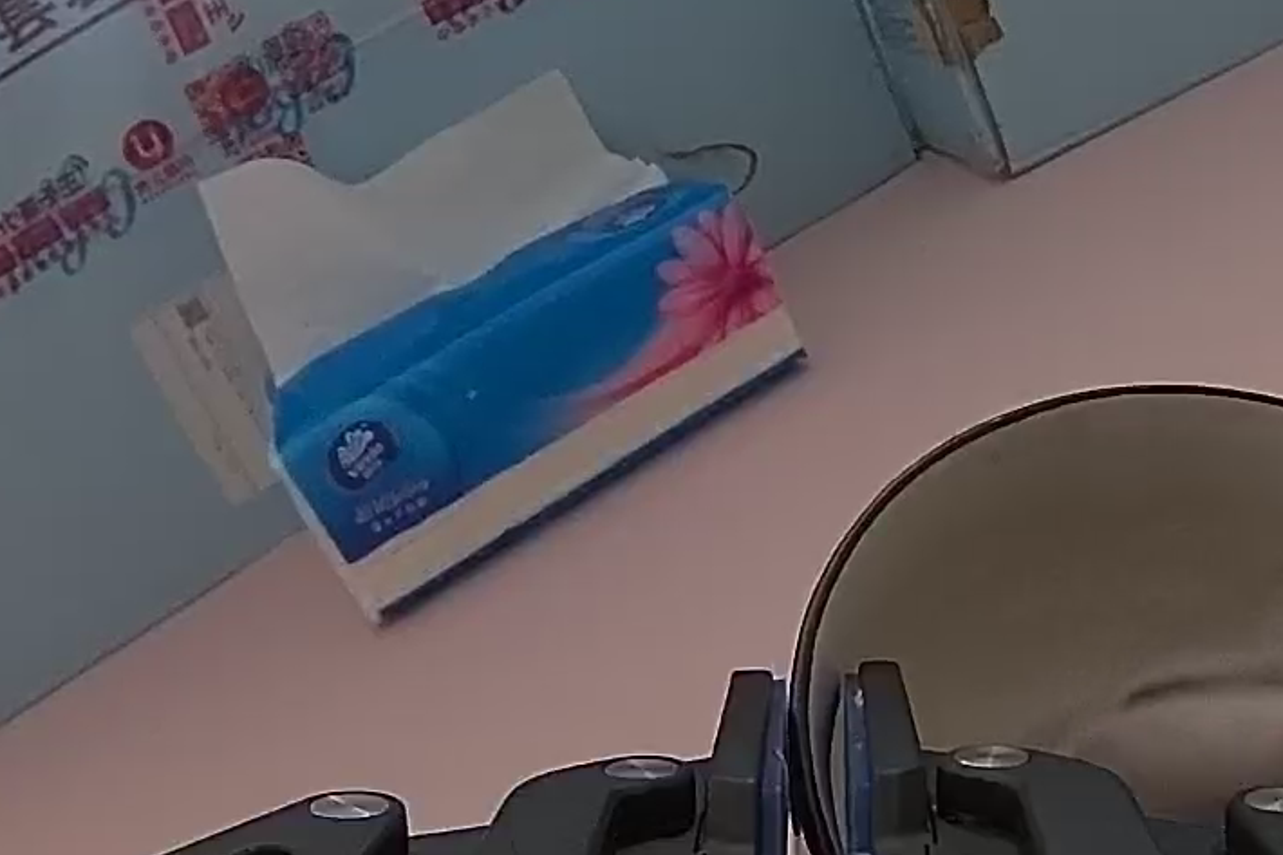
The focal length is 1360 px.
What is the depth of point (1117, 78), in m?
0.494
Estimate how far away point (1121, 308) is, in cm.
38.4
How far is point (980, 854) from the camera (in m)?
0.109
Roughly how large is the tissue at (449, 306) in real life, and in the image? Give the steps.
Physical span ~ 14.4 cm
Endpoints: (271, 412), (667, 179)
Span in pixels = sqrt((667 - 271)**2 + (412 - 179)**2) = 459 px
